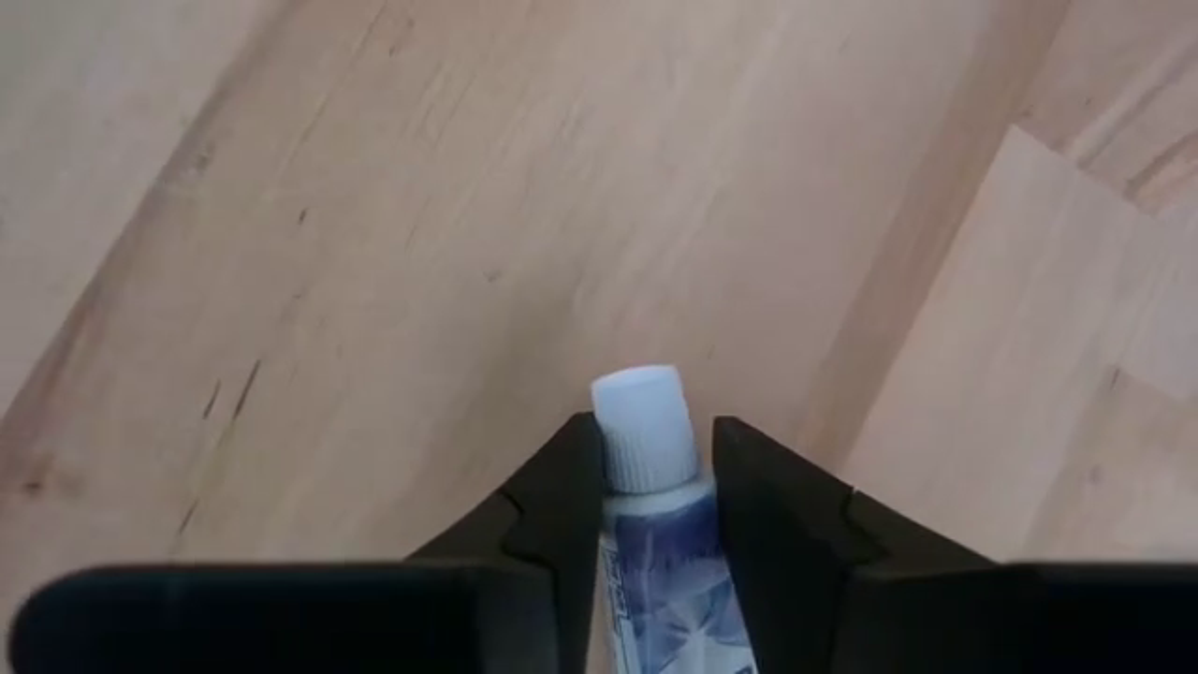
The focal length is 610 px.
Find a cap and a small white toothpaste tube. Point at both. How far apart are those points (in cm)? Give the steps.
Cap: at (650, 455), depth ≈ 10.0 cm
Small white toothpaste tube: at (680, 635), depth ≈ 10.0 cm
Offset in the image plane ≈ 3.0 cm
Depth offset = 10.0 − 10.0 = 0.0 cm
Distance = √(offset in the image plane² + depth offset²) = √(3.0² + 0.0²) = 3.0 cm
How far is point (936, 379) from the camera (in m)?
0.13
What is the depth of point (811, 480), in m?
0.08
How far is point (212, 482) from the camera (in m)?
0.11
